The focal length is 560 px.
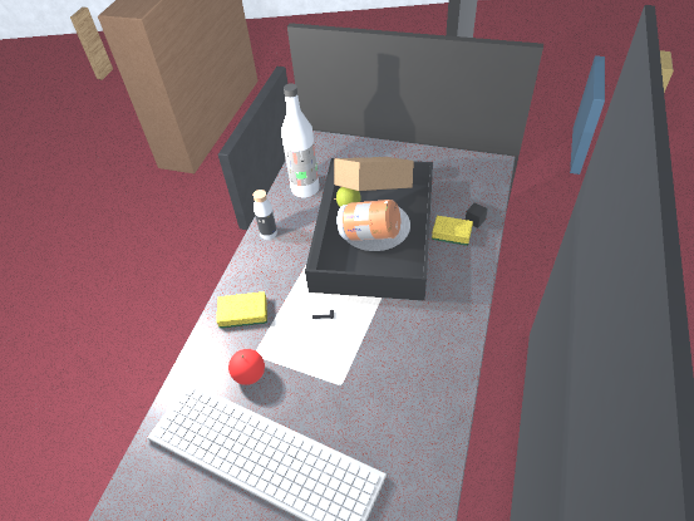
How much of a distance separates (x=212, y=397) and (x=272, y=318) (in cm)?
21.9

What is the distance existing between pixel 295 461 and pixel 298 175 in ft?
2.337

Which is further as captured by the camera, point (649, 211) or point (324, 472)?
point (324, 472)

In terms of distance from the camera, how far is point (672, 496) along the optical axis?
0.574m

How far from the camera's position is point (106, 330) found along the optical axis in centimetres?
223.0

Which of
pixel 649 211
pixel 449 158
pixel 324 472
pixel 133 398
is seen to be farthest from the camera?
pixel 133 398

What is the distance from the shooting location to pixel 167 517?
37.71 inches

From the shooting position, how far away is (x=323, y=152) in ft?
5.214

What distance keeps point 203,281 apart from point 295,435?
145.3 cm

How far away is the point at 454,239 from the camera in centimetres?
132.3

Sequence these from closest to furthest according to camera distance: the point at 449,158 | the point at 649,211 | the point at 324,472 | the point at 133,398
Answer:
the point at 649,211 < the point at 324,472 < the point at 449,158 < the point at 133,398

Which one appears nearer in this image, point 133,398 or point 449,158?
point 449,158

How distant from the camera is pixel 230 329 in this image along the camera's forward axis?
1210 mm

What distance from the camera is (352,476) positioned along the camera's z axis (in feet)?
3.187

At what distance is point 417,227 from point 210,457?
0.707m

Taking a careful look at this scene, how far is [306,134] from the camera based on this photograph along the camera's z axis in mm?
1336

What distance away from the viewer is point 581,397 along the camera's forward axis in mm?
1060

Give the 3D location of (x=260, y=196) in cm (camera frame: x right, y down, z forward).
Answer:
(-20.0, -14.7, 128.9)

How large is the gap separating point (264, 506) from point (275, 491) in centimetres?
3.3

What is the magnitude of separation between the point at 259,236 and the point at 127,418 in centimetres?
102.4

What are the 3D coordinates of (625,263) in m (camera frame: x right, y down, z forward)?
(0.459, 0.004, 0.933)

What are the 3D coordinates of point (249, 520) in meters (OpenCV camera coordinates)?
(-0.168, 0.444, 0.948)

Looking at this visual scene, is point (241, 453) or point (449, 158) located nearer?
point (241, 453)
